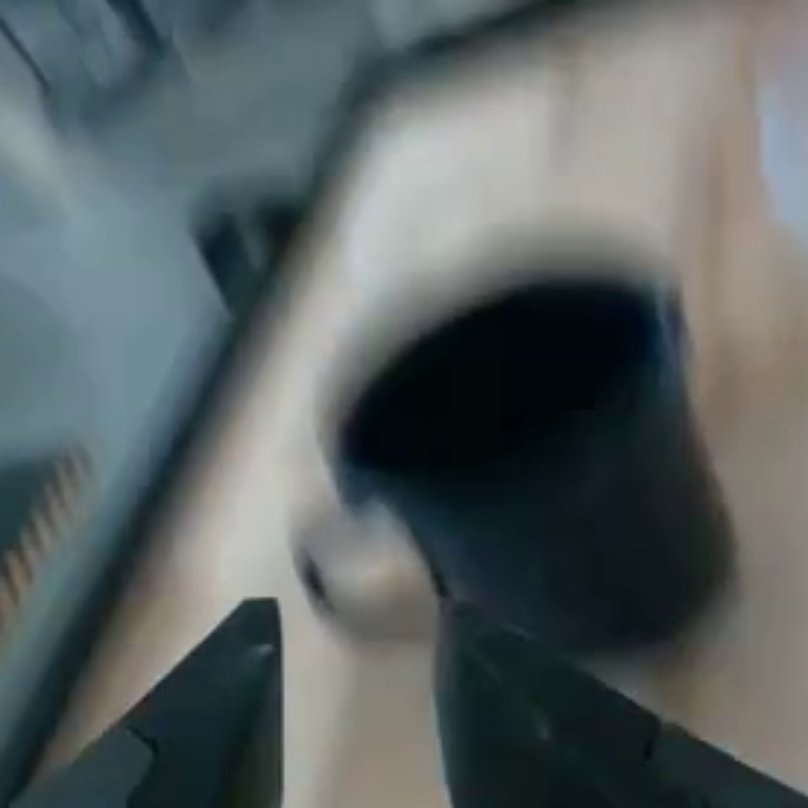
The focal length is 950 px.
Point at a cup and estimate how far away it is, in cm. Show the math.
Pixel: (531, 469)
Edges: (389, 510), (698, 441)
Span in pixels = √((698 - 389)² + (510 - 441)²) = 317 px
True span ≈ 8.0 cm
Distance = focal length × true span / span in pixels = 950 × 8.0 / 317 = 24.0 cm
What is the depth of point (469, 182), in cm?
48.1
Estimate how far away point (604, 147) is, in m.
0.437
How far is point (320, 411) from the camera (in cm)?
42.6
